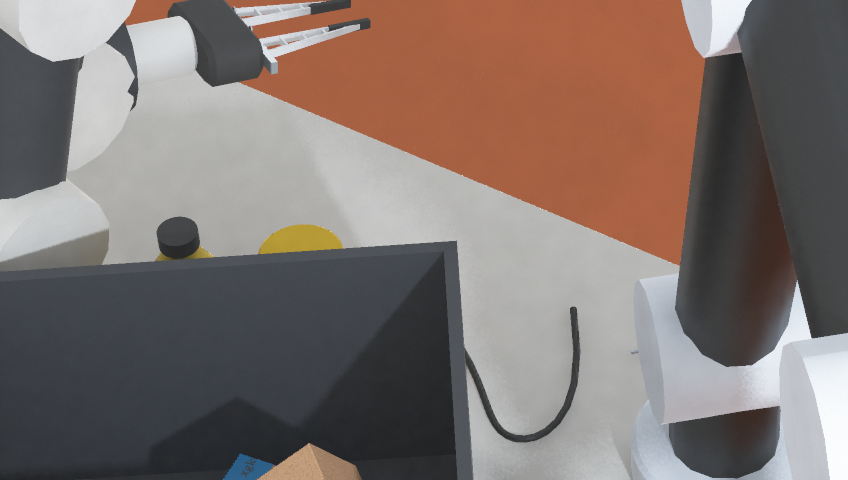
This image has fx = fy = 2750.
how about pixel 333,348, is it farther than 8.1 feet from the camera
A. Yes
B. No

B

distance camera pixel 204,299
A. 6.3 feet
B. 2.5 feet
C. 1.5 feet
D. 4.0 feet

A

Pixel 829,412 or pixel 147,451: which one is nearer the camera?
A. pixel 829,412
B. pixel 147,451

A

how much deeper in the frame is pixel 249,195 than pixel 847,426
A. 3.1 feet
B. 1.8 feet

A

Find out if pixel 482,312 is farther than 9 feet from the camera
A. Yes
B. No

B

